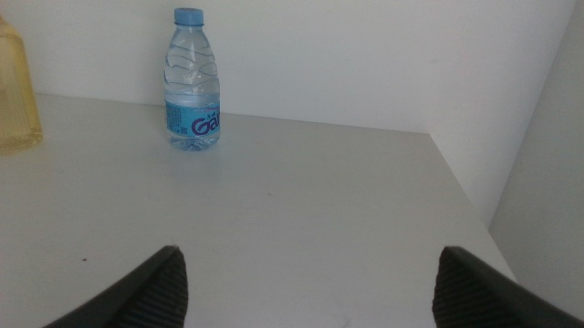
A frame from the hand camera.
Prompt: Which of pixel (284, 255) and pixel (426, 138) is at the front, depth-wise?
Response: Pixel (284, 255).

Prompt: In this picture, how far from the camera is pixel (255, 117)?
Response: Approximately 65.5 cm.

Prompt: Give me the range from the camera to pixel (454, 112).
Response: Approximately 64.0 cm.

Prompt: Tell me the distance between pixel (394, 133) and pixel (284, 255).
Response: Approximately 36.1 cm.

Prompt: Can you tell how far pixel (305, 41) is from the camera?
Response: Approximately 59.0 cm.

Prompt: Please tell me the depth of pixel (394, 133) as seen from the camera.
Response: Approximately 64.5 cm.

